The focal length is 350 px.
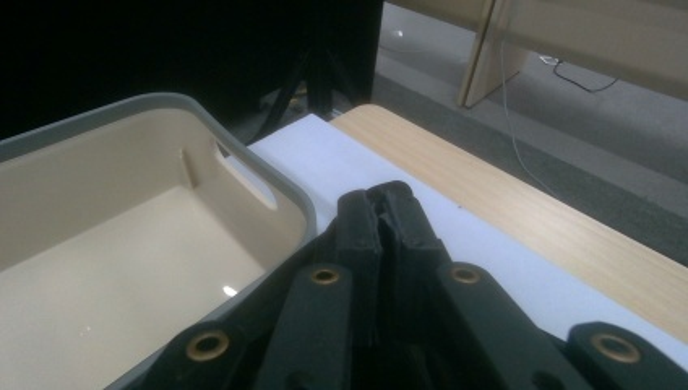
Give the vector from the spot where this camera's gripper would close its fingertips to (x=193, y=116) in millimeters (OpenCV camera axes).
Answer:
(-120, -65, 149)

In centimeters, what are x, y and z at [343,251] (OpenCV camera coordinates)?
(0.0, 1.2, 7.7)

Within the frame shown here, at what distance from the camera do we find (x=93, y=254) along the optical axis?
0.26 metres

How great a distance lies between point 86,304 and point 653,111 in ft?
7.43

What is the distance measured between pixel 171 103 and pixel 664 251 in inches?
58.00

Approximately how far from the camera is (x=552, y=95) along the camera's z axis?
1767 millimetres

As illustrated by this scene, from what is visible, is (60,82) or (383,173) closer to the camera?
(383,173)

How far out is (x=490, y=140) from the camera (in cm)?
149.2

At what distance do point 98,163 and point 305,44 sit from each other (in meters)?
1.18

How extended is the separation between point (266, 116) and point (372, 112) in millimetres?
1065

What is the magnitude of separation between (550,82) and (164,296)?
2138 mm

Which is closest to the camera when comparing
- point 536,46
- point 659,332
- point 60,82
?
point 659,332

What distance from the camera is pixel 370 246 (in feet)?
0.26

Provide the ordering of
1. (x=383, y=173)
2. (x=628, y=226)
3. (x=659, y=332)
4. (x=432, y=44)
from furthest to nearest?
(x=432, y=44) > (x=628, y=226) > (x=383, y=173) > (x=659, y=332)

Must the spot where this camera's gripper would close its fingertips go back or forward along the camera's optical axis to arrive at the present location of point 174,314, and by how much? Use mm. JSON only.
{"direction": "forward", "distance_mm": 122}

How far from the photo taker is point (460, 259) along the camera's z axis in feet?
0.90

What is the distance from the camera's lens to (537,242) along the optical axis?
31.2 cm

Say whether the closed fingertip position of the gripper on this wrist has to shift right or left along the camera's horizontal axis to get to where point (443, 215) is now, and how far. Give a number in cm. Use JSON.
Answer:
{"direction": "right", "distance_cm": 7.8}

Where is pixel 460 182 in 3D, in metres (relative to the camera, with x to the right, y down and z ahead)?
(0.121, -0.013, 0.365)

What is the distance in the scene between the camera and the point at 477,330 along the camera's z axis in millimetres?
55

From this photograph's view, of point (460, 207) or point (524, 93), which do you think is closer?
point (460, 207)

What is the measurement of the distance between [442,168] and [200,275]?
0.849ft

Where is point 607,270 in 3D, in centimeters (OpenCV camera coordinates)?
(22.2, 6.3, 29.4)

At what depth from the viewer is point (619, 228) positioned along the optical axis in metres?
1.19

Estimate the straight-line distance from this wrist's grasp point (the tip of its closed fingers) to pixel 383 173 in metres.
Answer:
0.23

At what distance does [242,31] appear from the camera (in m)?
1.11

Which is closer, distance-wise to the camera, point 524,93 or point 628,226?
point 628,226
